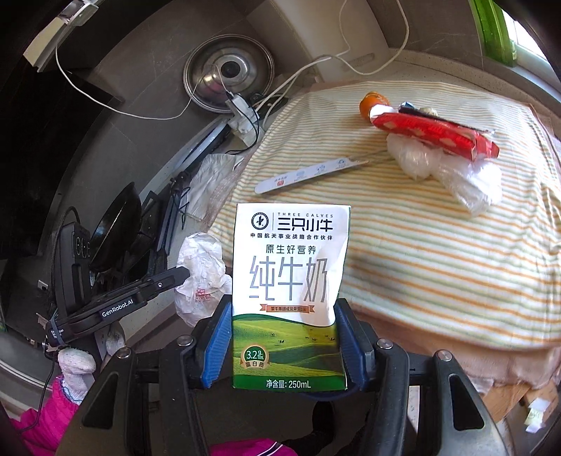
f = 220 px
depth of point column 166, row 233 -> about 42.6 centimeters
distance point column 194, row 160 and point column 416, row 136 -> about 48.7 centimeters
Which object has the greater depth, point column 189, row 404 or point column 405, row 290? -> point column 405, row 290
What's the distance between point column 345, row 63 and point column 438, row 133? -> about 45.9 centimeters
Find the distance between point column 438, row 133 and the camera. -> about 15.0 centimeters
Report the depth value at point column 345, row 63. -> about 41.3 centimeters
